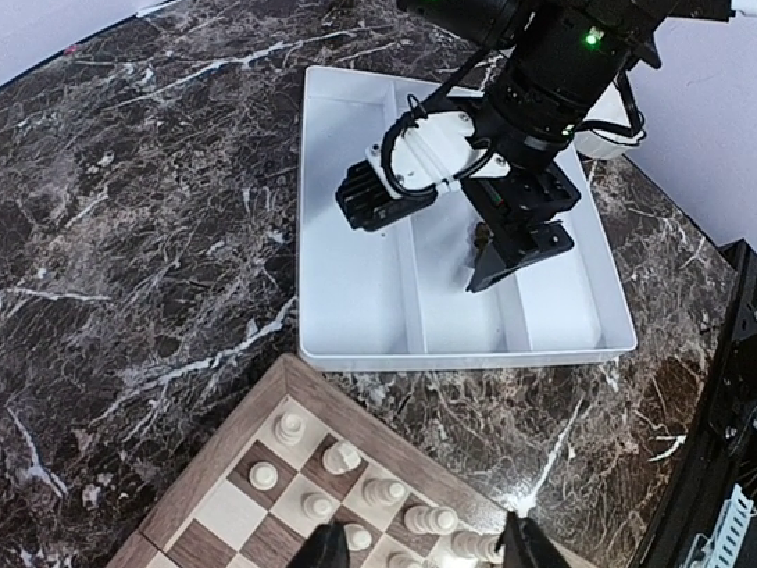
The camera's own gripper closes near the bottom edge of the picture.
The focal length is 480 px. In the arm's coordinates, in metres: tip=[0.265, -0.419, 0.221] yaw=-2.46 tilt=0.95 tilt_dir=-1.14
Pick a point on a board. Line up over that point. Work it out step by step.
Board: at (211, 547)
Where the gripper would land: (314, 528)
Error right in the picture ≈ -0.061 m
Error up in the picture ≈ -0.016 m
Picture right, in the arm's axes = (cos(yaw), sin(yaw)) = (cos(-2.46), sin(-2.46)) = (-0.777, -0.630)
Picture up, in the arm's axes = (-sin(yaw), cos(yaw)) = (0.630, -0.777)
Move = error right × picture right + error up × picture up = -0.061 × (-0.777, -0.630) + (-0.016) × (0.630, -0.777) = (0.037, 0.051) m
Target = tip + move = (0.265, -0.419) + (0.037, 0.051) = (0.302, -0.368) m
Distance to move = √(0.037² + 0.051²) = 0.063 m
Lined up to begin with (within 0.02 m)? 0.063 ≥ 0.02, so no
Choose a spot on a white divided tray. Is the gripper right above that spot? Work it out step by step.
White divided tray: at (388, 304)
Where the gripper would land: (314, 528)
Error right in the picture ≈ 0.043 m
Error up in the picture ≈ 0.158 m
Picture right, in the arm's axes = (cos(yaw), sin(yaw)) = (cos(-2.46), sin(-2.46)) = (-0.777, -0.630)
Picture up, in the arm's axes = (-sin(yaw), cos(yaw)) = (0.630, -0.777)
Move = error right × picture right + error up × picture up = 0.043 × (-0.777, -0.630) + 0.158 × (0.630, -0.777) = (0.066, -0.150) m
Target = tip + move = (0.265, -0.419) + (0.066, -0.150) = (0.331, -0.569) m
Distance to move = √(0.066² + (-0.150)²) = 0.164 m
Lined up (within 0.02 m)? 0.164 ≥ 0.02, so no
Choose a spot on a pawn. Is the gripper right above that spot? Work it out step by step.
Pawn: at (424, 520)
Where the gripper would land: (314, 528)
Error right in the picture ≈ 0.057 m
Error up in the picture ≈ 0.007 m
Picture right, in the arm's axes = (cos(yaw), sin(yaw)) = (cos(-2.46), sin(-2.46)) = (-0.777, -0.630)
Picture up, in the arm's axes = (-sin(yaw), cos(yaw)) = (0.630, -0.777)
Move = error right × picture right + error up × picture up = 0.057 × (-0.777, -0.630) + 0.007 × (0.630, -0.777) = (-0.040, -0.041) m
Target = tip + move = (0.265, -0.419) + (-0.040, -0.041) = (0.225, -0.460) m
Distance to move = √((-0.040)² + (-0.041)²) = 0.057 m
Lined up (within 0.02 m)? 0.057 ≥ 0.02, so no
